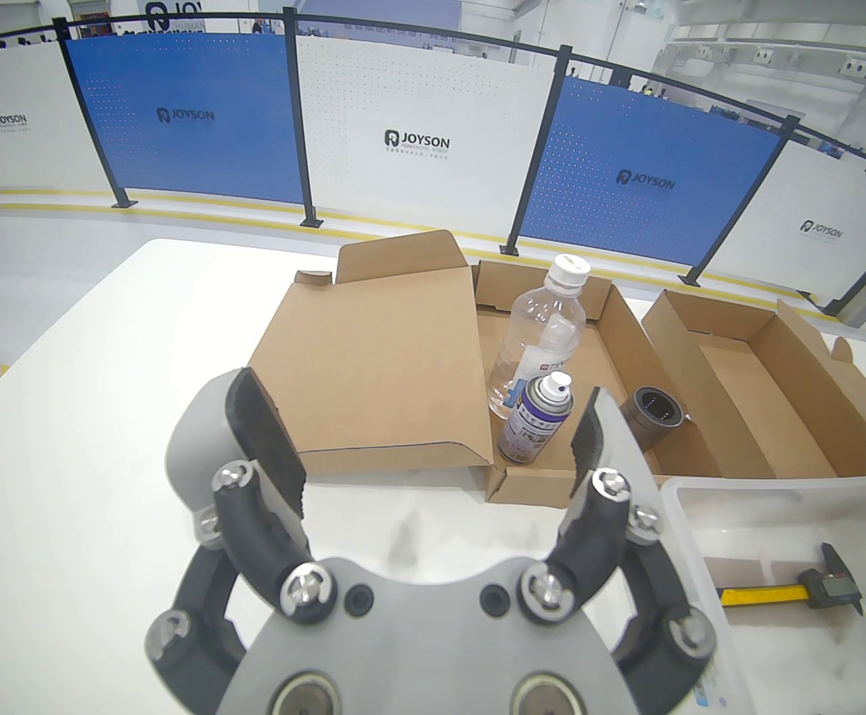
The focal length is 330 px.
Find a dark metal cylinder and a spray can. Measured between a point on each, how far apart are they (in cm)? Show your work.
Dark metal cylinder: pixel (651, 413), depth ≈ 32.3 cm
Spray can: pixel (545, 403), depth ≈ 26.5 cm
Offset in the image plane ≈ 13.2 cm
Depth offset = 32.3 - 26.5 = 5.8 cm
Distance = √(offset in the image plane² + depth offset²) = √(13.2² + 5.8²) = 14.4 cm
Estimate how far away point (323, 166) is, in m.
2.072
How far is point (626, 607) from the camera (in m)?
0.253
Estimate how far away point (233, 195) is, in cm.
224.9
